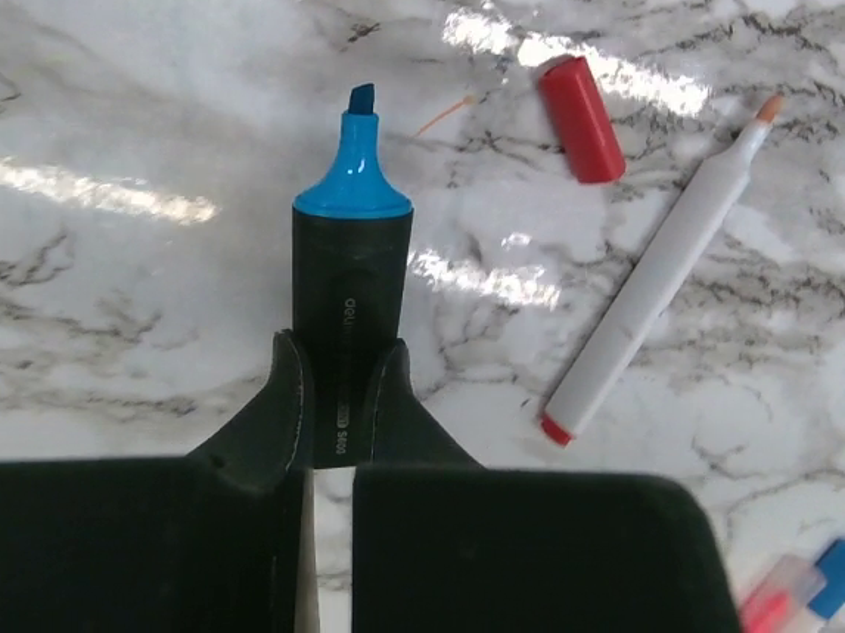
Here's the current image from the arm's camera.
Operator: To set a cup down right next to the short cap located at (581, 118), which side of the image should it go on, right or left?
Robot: right
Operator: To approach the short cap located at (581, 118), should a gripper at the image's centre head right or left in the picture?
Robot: right
